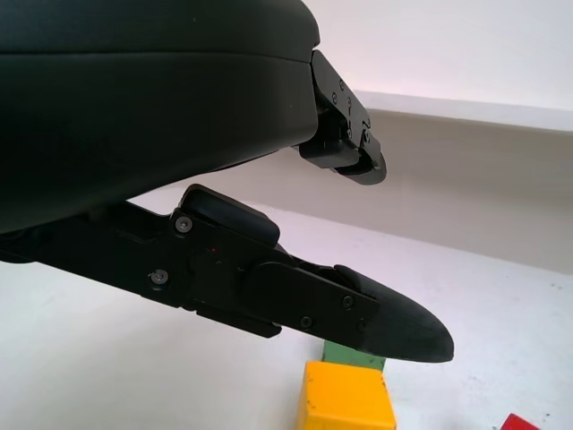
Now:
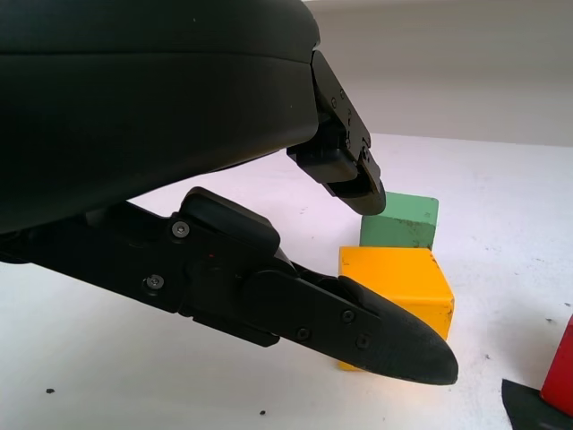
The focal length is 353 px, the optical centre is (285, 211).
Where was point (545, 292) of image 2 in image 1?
[477, 413]
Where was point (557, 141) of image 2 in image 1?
[500, 257]
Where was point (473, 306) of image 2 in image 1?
[415, 422]
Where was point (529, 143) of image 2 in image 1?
[477, 256]
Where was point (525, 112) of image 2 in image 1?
[474, 229]
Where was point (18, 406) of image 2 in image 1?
out of view
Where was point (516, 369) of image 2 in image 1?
out of view
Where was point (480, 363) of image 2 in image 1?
out of view
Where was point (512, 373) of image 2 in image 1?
out of view
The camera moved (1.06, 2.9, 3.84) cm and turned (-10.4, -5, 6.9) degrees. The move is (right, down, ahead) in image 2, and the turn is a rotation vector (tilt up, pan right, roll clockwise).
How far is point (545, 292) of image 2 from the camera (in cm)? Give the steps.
Match in image 1: (477, 413)
Lens distortion: small
With the camera's turn undone = (477, 413) rotated by (10.4, 5, -6.9) degrees = (521, 319)
Disparity in y = 319 - 292 = 27 px
Pixels from centre = 319 - 211 = 108 px
Depth = (focal length × move down - pixels from centre × move ahead) / disparity = (353 × 2.9 - 108 × 3.84) / 27 = (1023.7 - 414.72) / 27 = 608.98 / 27 = 22.6 cm
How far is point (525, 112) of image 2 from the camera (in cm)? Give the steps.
Match in image 1: (474, 229)
Lens distortion: small
With the camera's turn undone = (474, 229) rotated by (10.4, 5, -6.9) degrees = (516, 138)
Disparity in y = 138 - 112 = 26 px
Pixels from centre = 138 - 211 = -73 px
Depth = (focal length × move down - pixels from centre × move ahead) / disparity = (353 × 2.9 - (-73) × 3.84) / 26 = (1023.7 - (-280.32)) / 26 = 1304.02 / 26 = 50.2 cm
